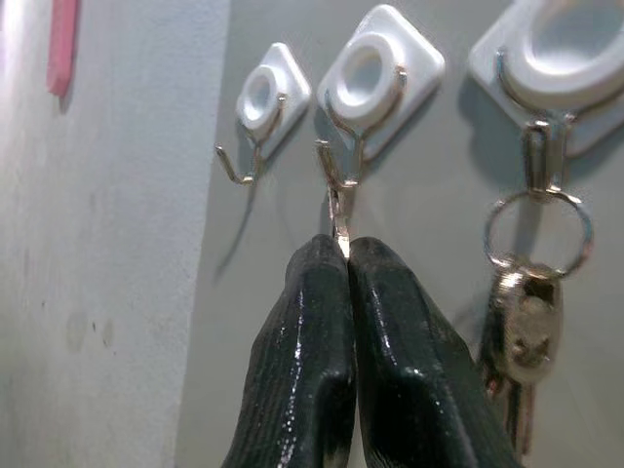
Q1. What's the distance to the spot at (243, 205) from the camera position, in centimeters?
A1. about 19.2 centimeters

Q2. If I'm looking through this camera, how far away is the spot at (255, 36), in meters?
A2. about 0.197 meters

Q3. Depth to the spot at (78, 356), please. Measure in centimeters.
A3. about 39.5 centimeters

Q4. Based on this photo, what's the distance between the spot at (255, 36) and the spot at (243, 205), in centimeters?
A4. about 8.5 centimeters

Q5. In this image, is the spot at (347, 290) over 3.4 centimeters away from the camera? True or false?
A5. true

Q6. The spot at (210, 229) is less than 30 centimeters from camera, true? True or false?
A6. true

